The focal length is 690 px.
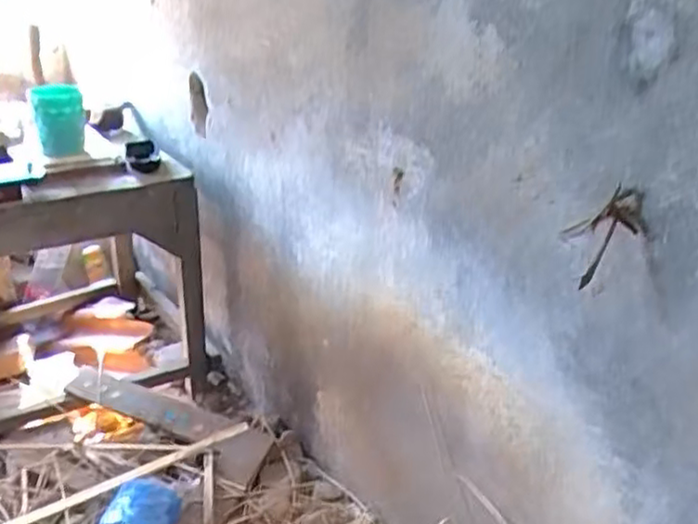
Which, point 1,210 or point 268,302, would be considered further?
point 268,302

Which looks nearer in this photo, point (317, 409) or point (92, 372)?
point (317, 409)

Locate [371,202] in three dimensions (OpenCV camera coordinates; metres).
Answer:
(0.029, -0.076, 0.883)

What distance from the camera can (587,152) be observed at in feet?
2.078

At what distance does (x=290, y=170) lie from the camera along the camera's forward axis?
1010 millimetres

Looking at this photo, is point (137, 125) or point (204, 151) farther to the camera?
point (137, 125)

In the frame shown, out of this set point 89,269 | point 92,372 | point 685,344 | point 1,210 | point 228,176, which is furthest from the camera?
point 89,269

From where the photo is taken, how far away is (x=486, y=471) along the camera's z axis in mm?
807

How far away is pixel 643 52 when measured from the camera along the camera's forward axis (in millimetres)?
587

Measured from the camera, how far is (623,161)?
600 millimetres

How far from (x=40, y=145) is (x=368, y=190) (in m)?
0.642

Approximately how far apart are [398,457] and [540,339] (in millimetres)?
368

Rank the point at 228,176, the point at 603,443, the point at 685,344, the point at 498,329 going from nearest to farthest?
1. the point at 685,344
2. the point at 603,443
3. the point at 498,329
4. the point at 228,176

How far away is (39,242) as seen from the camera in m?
1.118

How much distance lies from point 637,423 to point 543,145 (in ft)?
0.898

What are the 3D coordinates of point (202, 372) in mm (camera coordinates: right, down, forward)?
(-303, 228, 1436)

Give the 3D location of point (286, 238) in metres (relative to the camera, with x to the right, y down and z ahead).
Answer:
(-0.098, -0.037, 1.084)

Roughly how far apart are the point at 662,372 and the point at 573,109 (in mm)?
251

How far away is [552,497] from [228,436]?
0.583m

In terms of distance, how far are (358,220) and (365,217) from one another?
0.053 ft

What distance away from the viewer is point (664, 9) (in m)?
0.564

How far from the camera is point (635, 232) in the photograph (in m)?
0.583

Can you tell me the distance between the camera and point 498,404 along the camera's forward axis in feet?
2.525
